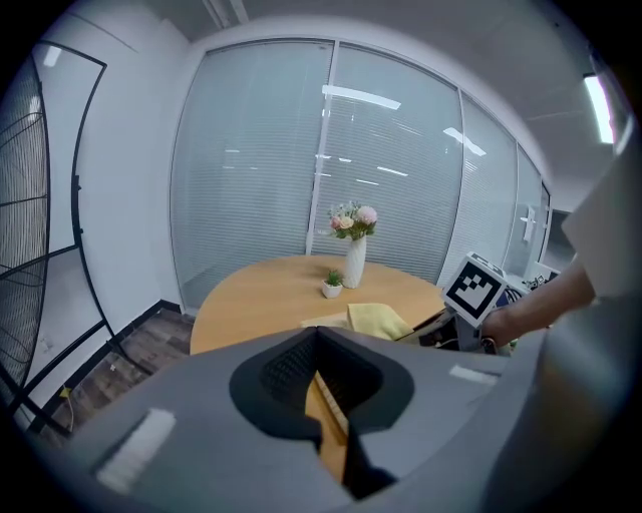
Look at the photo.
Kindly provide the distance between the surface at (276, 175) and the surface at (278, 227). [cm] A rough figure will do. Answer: approx. 32 cm
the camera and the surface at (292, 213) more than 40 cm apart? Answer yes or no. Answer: yes
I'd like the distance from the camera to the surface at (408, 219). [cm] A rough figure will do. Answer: approx. 93 cm
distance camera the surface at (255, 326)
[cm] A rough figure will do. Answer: approx. 30 cm
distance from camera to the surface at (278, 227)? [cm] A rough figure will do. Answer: approx. 92 cm
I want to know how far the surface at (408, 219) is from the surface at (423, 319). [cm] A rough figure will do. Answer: approx. 74 cm
